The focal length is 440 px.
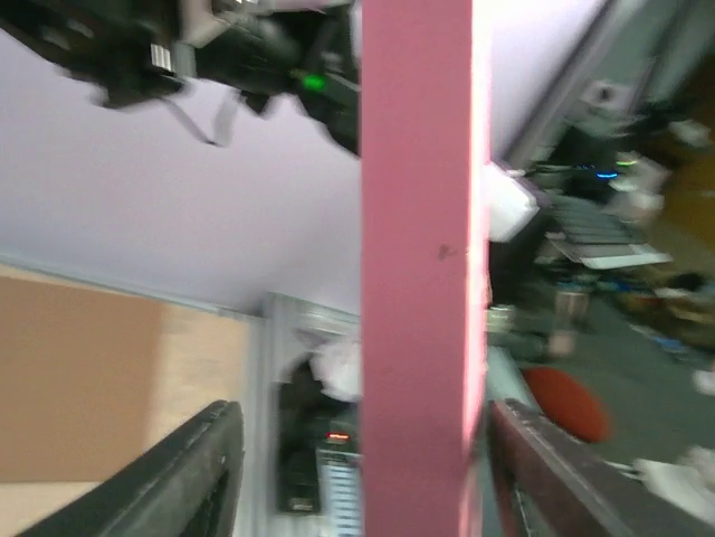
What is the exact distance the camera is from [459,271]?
7.3 centimetres

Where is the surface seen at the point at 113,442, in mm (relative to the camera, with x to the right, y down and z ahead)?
(-293, 206, 516)

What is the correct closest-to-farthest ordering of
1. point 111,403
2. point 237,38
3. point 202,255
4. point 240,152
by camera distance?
1. point 237,38
2. point 111,403
3. point 240,152
4. point 202,255

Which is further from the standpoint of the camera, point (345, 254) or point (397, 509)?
point (345, 254)

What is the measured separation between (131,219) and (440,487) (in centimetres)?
76.4

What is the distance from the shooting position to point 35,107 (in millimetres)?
604

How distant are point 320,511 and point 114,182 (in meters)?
0.572

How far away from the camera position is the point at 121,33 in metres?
0.184

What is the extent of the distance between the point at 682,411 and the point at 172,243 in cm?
316.1

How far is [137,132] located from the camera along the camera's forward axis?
0.647m

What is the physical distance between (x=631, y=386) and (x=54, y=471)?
3.032 metres

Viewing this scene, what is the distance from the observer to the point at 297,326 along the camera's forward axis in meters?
0.830

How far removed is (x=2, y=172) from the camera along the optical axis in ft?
2.112

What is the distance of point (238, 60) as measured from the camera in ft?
0.847

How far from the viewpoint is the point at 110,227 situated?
72.1 cm

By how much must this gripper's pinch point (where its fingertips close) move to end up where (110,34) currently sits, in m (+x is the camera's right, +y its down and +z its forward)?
(-0.107, -0.133, 0.087)

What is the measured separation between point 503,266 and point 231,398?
0.429 meters

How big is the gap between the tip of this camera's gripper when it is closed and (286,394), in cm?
48.8

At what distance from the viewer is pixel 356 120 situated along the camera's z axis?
30.2cm

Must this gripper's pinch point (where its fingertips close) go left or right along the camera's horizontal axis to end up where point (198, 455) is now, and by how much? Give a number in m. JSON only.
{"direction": "left", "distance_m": 0.030}

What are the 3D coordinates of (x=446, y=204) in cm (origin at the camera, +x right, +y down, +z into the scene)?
(1.4, -1.1, 7.2)

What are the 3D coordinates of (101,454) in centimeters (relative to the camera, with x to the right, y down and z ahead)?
(-29.8, 21.3, 49.8)

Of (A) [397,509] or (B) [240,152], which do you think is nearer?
(A) [397,509]

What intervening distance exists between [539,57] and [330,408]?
0.597 m

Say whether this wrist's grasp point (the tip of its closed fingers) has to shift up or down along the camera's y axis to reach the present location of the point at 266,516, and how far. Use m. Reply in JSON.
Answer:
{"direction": "down", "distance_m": 0.265}

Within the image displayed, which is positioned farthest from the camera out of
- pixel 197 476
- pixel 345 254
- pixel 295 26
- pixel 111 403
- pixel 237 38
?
pixel 345 254

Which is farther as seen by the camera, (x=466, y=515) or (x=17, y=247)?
(x=17, y=247)
